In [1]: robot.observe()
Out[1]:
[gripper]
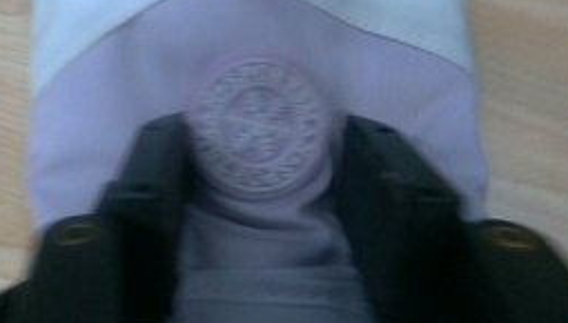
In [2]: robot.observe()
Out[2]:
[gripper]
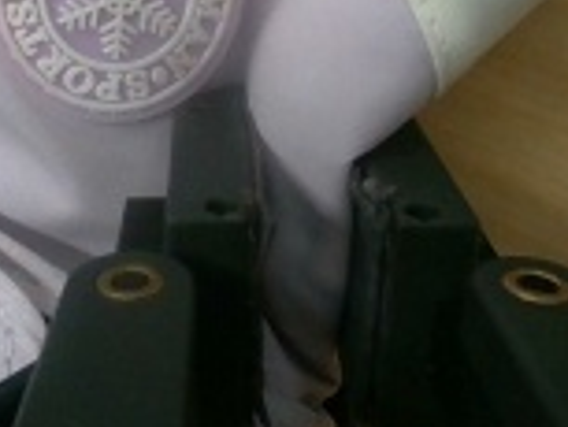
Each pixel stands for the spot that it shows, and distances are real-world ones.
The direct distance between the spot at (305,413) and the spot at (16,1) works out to 57 mm.
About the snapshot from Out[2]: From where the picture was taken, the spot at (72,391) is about 58 mm away.
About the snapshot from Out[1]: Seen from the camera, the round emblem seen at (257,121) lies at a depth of 97 mm.
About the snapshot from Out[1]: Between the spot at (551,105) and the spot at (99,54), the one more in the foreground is the spot at (99,54).
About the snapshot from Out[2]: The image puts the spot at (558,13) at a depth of 171 mm.
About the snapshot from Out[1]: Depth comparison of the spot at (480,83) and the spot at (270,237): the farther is the spot at (480,83).
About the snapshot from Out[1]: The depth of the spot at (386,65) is 112 mm.
